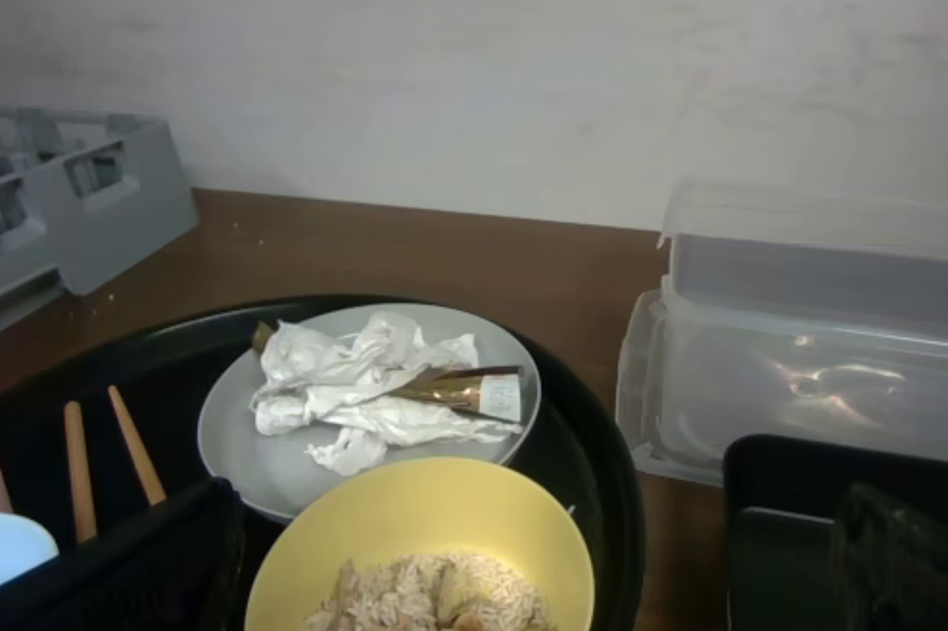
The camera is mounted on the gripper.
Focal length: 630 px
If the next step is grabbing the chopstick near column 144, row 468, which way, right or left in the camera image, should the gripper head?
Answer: left
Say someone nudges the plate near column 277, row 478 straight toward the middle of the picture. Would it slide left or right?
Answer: right
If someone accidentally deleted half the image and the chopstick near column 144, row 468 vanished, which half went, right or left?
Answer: left
